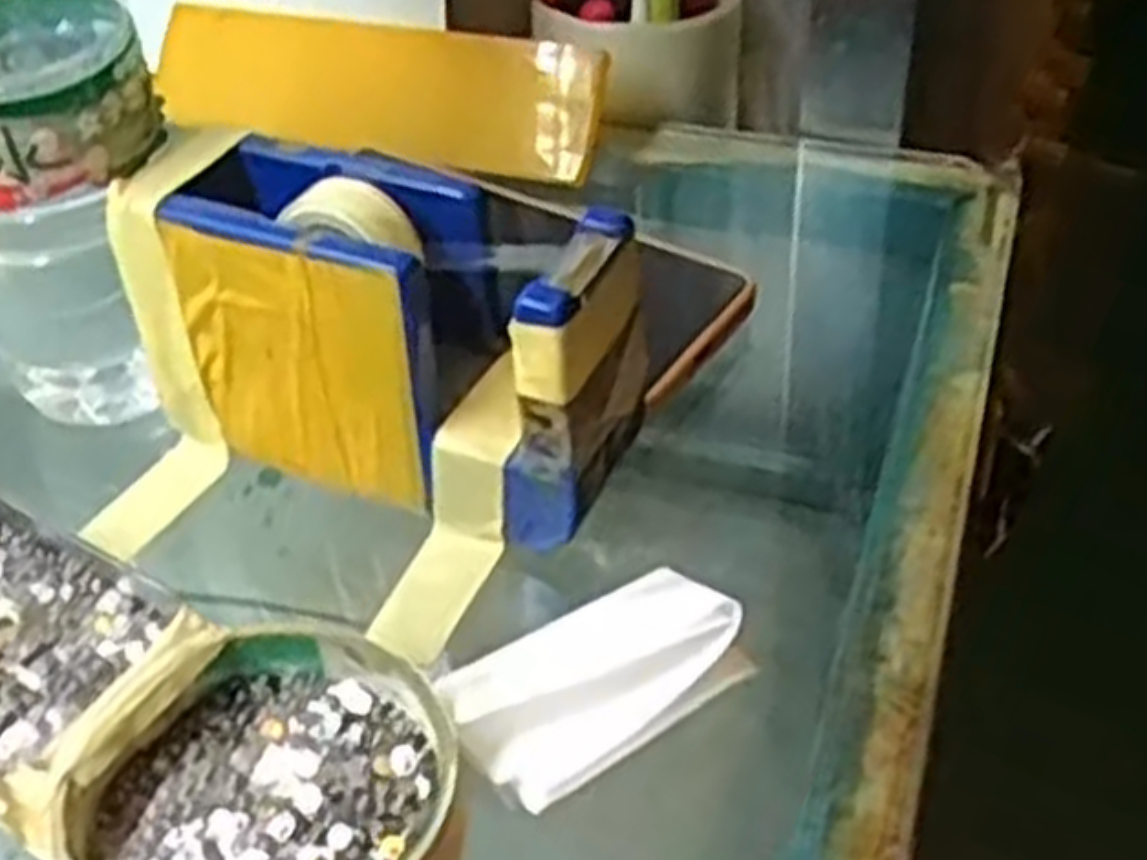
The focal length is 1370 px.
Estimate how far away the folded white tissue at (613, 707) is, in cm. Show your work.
Opposite edges: (462, 750), (742, 610)
Physical size ≈ 7.1 cm
Size in the image = √((742 − 462)² + (750 − 610)²) = 313 px
Depth = focal length × physical size / size in the image = 1370 × 7.1 / 313 = 31.1 cm
